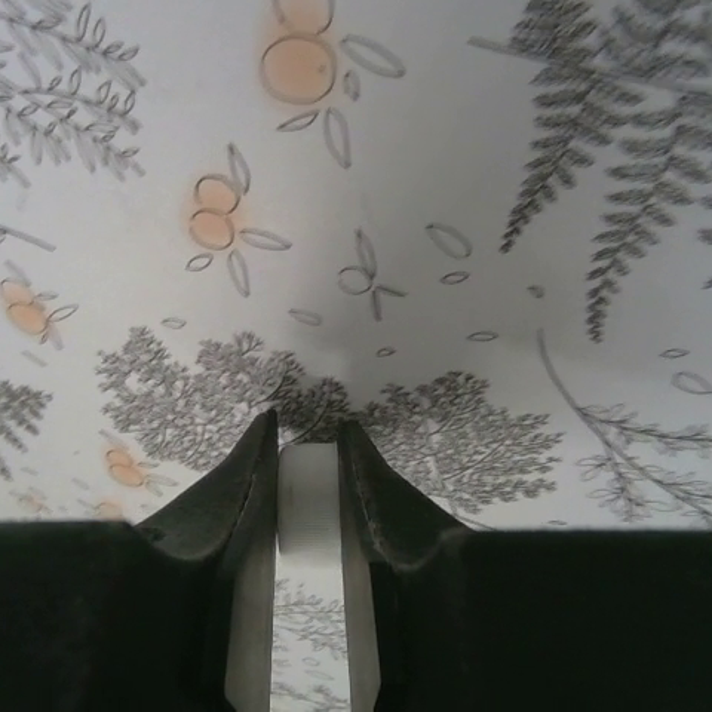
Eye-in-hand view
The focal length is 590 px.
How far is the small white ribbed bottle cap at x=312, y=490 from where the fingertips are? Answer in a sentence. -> It's 1.8 centimetres.
